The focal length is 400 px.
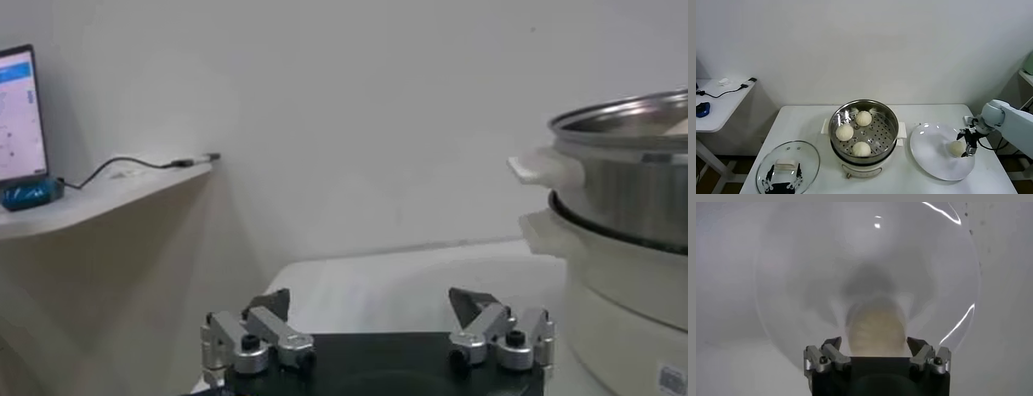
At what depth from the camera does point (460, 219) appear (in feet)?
2.300

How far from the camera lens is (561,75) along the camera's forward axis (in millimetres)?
596

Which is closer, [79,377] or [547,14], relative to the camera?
[547,14]

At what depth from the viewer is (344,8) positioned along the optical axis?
2.086 feet

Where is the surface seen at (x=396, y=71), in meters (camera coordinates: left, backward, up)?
(-0.085, -0.648, 0.204)

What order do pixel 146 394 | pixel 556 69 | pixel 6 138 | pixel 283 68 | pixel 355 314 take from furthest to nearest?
pixel 146 394, pixel 6 138, pixel 283 68, pixel 556 69, pixel 355 314

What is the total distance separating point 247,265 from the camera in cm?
82.2

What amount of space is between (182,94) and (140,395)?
0.769 metres

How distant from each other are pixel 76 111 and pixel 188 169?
0.333 meters

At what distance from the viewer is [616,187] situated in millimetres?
265

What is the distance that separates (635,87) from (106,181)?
2.785ft

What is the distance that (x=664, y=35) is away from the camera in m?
0.552

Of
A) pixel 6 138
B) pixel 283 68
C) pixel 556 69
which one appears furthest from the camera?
pixel 6 138

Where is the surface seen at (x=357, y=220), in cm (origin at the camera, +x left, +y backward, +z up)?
(-2.5, -74.3, -4.2)

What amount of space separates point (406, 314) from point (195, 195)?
495 millimetres

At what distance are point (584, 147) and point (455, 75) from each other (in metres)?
0.378

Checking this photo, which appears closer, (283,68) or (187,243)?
(283,68)

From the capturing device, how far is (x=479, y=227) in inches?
27.49

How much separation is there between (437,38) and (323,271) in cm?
42.8

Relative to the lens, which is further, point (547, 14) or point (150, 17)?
point (150, 17)

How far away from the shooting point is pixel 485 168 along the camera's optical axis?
26.17 inches

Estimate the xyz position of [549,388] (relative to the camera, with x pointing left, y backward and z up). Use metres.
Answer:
(-0.181, -0.347, -0.167)

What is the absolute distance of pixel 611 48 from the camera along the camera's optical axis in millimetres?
570
